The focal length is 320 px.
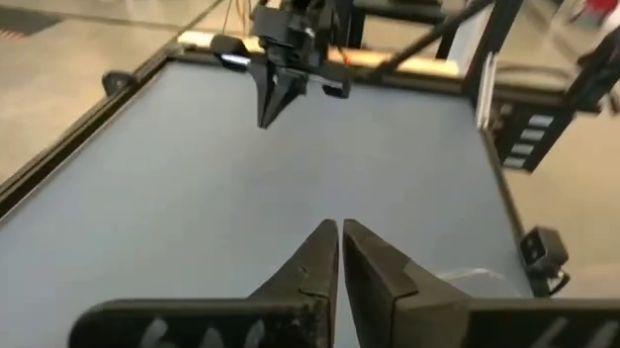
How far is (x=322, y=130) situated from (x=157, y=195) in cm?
30.5

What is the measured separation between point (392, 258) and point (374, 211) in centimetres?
41.6

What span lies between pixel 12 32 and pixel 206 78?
2.96m

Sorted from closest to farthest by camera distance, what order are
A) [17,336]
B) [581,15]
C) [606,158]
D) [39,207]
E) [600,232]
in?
[17,336], [39,207], [600,232], [606,158], [581,15]

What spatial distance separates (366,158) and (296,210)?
0.17m

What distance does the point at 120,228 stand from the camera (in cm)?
43.3

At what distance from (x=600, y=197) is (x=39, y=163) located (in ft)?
7.07

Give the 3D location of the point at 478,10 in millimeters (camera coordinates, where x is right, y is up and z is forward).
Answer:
(321, 312, 605)

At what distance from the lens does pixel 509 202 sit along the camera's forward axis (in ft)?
1.67

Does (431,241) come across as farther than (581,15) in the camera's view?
No

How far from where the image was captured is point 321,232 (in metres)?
0.09

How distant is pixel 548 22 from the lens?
314.2 centimetres

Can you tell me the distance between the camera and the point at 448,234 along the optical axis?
45.9cm

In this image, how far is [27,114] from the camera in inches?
74.61

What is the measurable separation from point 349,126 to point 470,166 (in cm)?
23.0

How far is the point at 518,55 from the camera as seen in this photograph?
2.54 m

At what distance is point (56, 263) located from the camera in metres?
0.39

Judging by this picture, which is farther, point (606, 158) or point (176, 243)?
point (606, 158)

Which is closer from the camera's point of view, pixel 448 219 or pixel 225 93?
pixel 448 219

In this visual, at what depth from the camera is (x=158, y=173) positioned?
1.662ft

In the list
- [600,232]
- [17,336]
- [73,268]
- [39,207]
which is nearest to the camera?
[17,336]

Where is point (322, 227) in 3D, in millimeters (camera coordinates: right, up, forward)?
(4, -16, 95)

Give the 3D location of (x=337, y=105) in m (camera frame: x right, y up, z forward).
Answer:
(0.058, 0.144, 0.671)
